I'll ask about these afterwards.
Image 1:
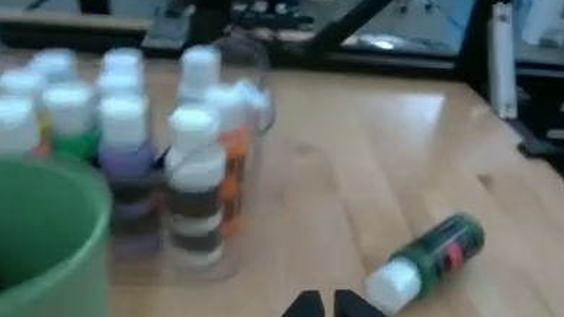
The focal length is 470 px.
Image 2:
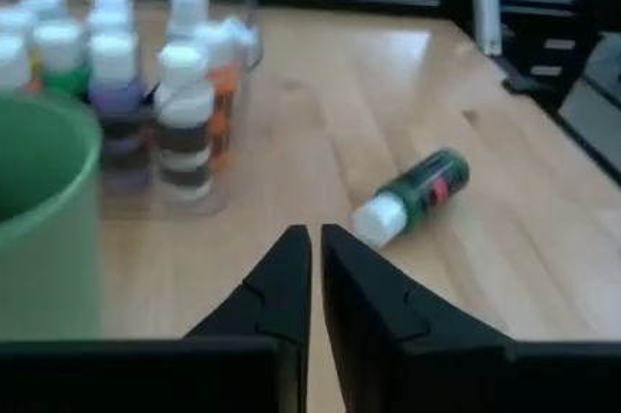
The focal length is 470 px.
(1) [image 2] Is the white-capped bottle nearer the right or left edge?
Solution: left
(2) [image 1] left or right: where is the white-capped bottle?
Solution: left
